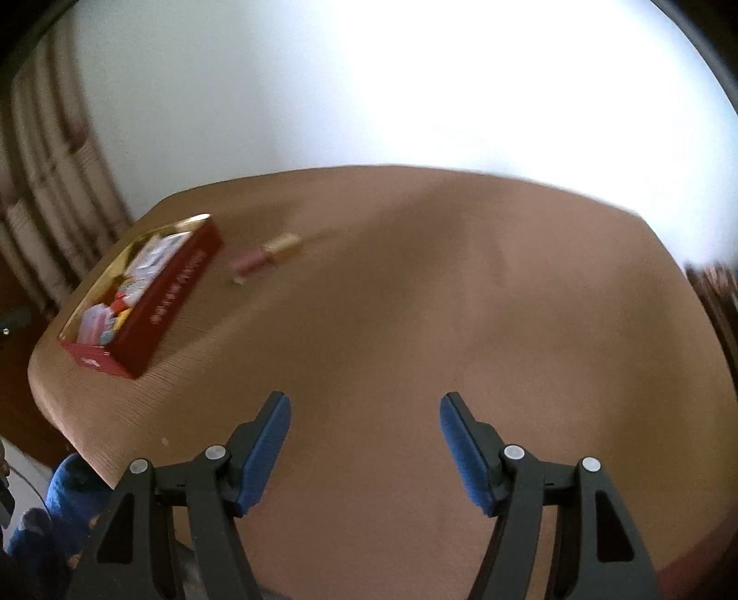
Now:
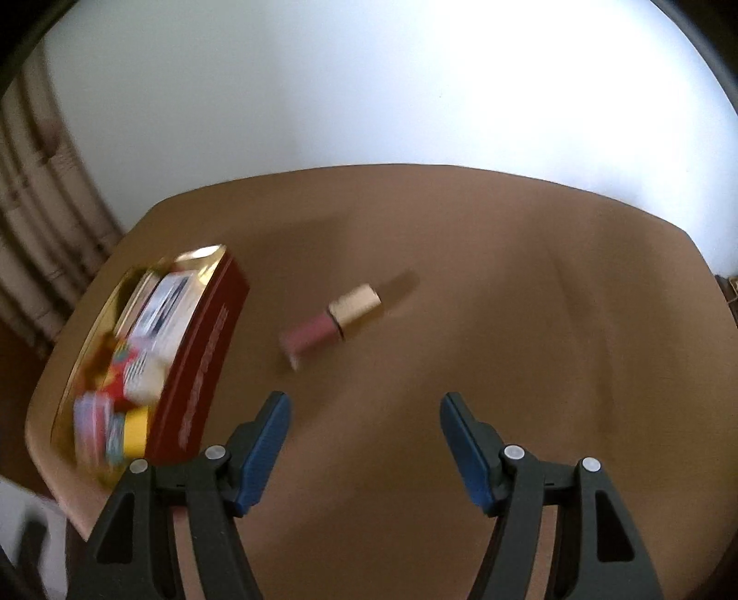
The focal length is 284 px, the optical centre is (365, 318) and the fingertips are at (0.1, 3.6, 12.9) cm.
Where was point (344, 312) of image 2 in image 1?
[273, 246]
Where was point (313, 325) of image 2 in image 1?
[253, 256]
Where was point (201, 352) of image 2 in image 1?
[179, 272]
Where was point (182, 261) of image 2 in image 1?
[180, 226]
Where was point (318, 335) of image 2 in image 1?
[255, 260]
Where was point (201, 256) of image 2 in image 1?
[193, 221]
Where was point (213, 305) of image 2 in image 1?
[194, 248]
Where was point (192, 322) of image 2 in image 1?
[175, 255]
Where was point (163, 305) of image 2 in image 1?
[162, 251]
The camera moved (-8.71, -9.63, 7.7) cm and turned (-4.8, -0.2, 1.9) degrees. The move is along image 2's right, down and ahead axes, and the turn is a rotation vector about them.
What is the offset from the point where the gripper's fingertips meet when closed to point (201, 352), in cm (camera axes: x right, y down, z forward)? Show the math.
Match in image 1: (179, 272)
Lens distortion: too large to triangulate
Estimated depth: about 19.7 cm
Right of the camera: about -13.0 cm
Down from the camera: about 2.7 cm
From the fingertips = (right, down, depth) - fingertips = (-13.0, 2.7, 19.7) - (0.1, 3.6, 12.9) = (-13.1, -0.9, 6.8) cm
Between the fingers? no
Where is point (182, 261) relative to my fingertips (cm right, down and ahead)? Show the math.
Match in image 1: (180, 226)
Lens distortion: too large to triangulate
Estimated depth: about 24.5 cm
Right of the camera: about -19.0 cm
Down from the camera: about -5.9 cm
From the fingertips = (right, down, depth) - fingertips = (-19.0, -5.9, 24.5) - (0.1, 3.6, 12.9) = (-19.1, -9.5, 11.6) cm
Between the fingers? no
